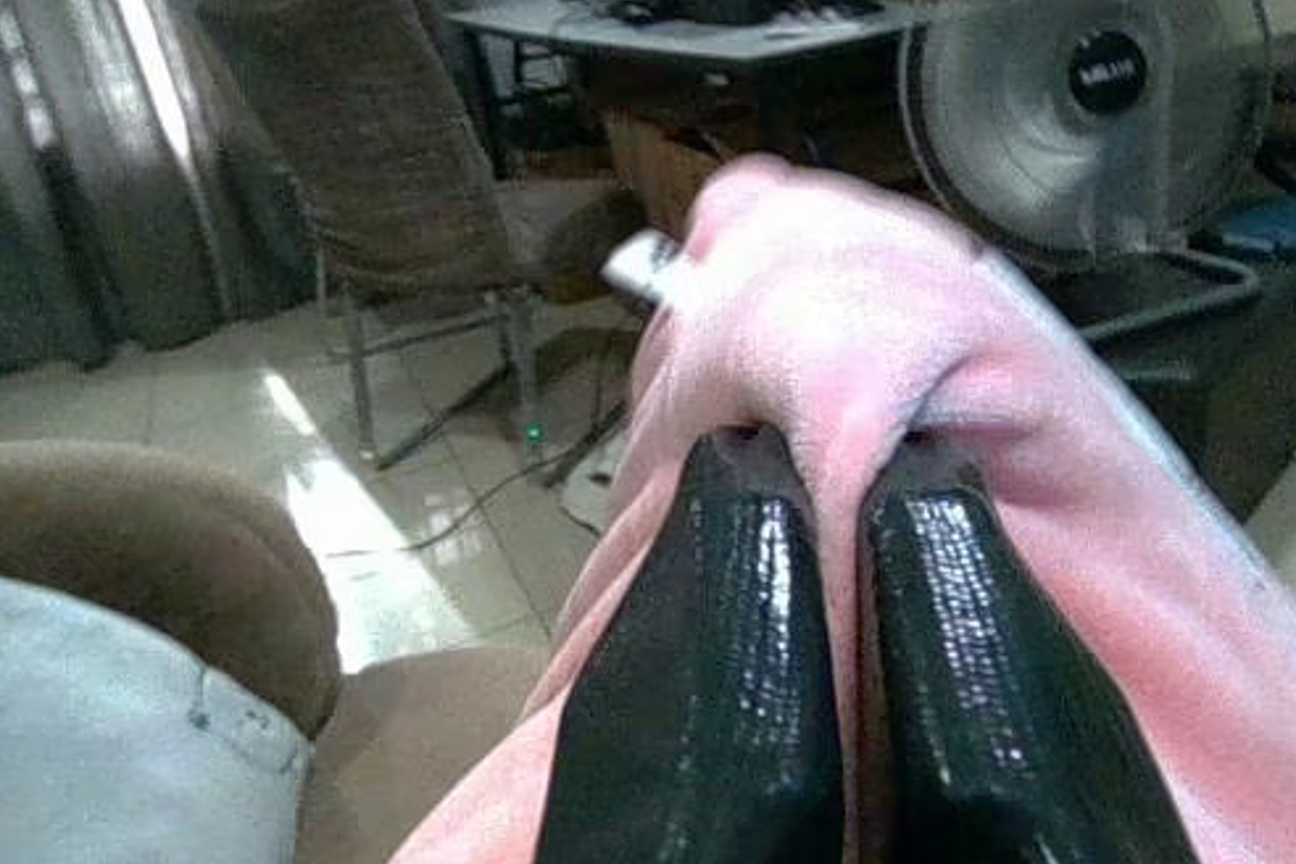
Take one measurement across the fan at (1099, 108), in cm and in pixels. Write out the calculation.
True size: about 40.9 cm
Opposite edges: (904, 108), (1265, 108)
Size in pixels = 1265 - 904 = 361 px
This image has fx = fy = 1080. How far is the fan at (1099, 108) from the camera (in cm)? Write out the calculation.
Distance from the camera = focal length * true size / size in pixels = 1080 * 40.9 / 361 = 122.4 cm
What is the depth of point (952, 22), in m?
1.158
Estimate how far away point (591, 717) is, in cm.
6.4
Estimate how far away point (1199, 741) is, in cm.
9.8
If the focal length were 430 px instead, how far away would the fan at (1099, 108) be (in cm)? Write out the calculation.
Distance from the camera = focal length * true size / size in pixels = 430 * 40.9 / 361 = 48.7 cm
